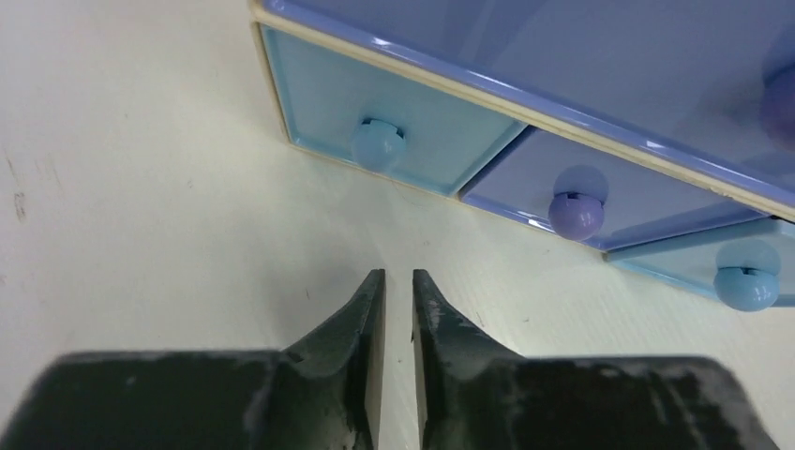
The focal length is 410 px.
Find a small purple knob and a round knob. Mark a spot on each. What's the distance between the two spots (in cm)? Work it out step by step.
Small purple knob: pixel (776, 108), depth ≈ 7.8 cm
Round knob: pixel (575, 208), depth ≈ 14.2 cm
Gap in the image plane ≈ 2.1 cm
Depth gap = 14.2 - 7.8 = 6.4 cm
Straight-line distance = √(gap in the image plane² + depth gap²) = √(2.1² + 6.4²) = 6.7 cm
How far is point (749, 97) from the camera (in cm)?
8.2
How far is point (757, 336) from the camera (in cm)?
19.4
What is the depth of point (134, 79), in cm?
16.9
